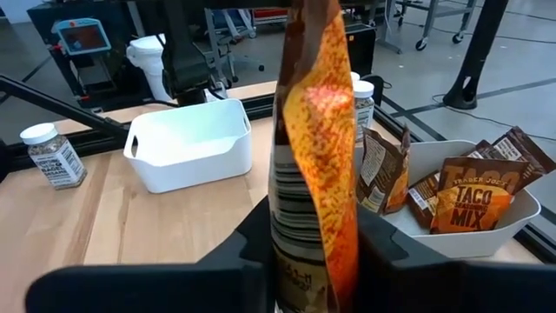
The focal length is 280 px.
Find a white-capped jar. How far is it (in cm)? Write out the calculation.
Position in the image: (53, 155)
Endpoints: (32, 127), (77, 185)
Size in pixels = sqrt((77 - 32)**2 + (185 - 127)**2) = 73 px
True size ~ 11.2 cm
Distance = focal length * true size / size in pixels = 280 * 11.2 / 73 = 43.0 cm
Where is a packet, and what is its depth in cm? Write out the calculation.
Position in the image: (380, 192)
Endpoints: (361, 168), (407, 170)
Size in pixels = sqrt((407 - 361)**2 + (170 - 168)**2) = 46 px
True size ~ 5.7 cm
Distance = focal length * true size / size in pixels = 280 * 5.7 / 46 = 34.7 cm
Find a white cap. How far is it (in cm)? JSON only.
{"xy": [39, 133], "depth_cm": 42.1}
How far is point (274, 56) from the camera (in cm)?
321.3
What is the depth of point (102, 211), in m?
0.43
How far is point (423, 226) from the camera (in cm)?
37.4
